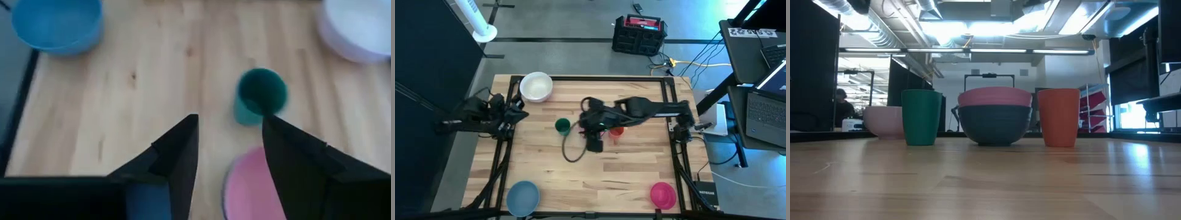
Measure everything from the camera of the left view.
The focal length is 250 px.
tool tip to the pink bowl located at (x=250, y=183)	11.1 in
